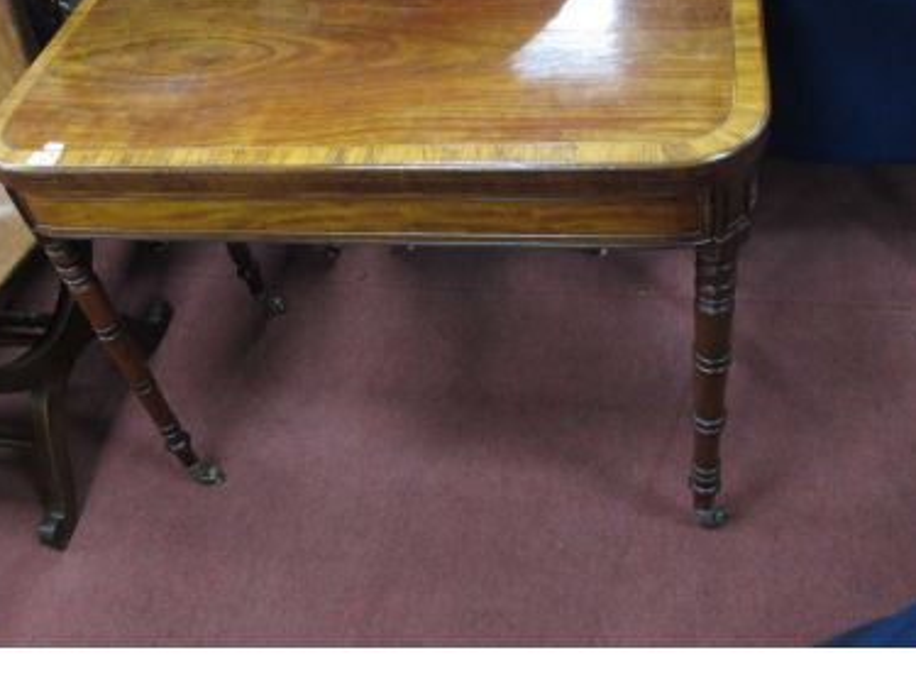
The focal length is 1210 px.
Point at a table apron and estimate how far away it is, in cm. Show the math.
Position in the image: (377, 218)
Endpoints: (25, 213), (704, 218)
Size in the image = sqrt((704 - 25)**2 + (218 - 213)**2) = 679 px
Actual size ~ 79.3 cm
Distance from the camera = focal length * actual size / size in the image = 1210 * 79.3 / 679 = 141.3 cm
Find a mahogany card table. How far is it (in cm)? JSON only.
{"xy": [406, 121], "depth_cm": 138.4}
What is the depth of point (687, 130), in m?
1.279
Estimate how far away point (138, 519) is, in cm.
200.1
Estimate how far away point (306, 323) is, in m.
2.248
